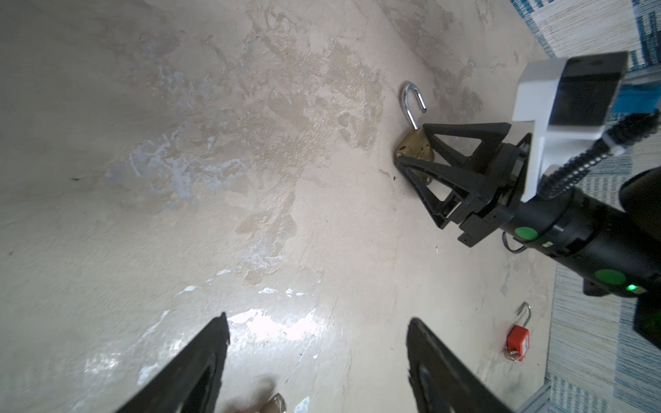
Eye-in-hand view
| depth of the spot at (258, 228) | 178 millimetres |
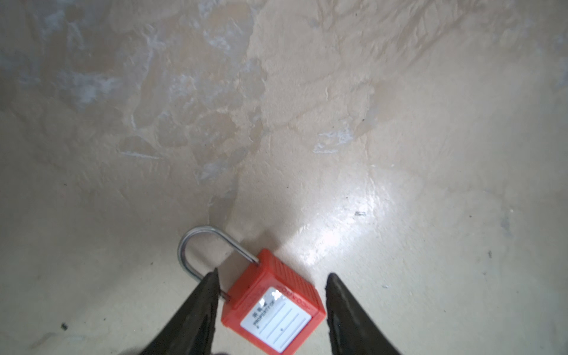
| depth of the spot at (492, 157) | 126 millimetres |
